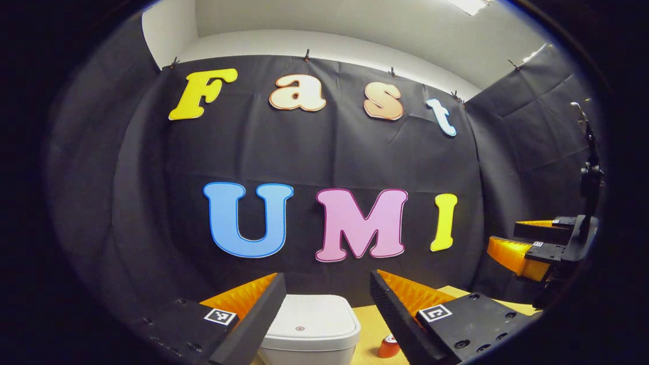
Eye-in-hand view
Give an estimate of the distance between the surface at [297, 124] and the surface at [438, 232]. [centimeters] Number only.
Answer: 80.3
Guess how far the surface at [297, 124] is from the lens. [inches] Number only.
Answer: 26.5
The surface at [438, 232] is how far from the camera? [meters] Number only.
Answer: 0.709
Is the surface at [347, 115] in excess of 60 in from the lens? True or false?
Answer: false
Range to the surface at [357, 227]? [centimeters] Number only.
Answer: 66.4
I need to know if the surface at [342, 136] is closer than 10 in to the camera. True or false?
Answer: false
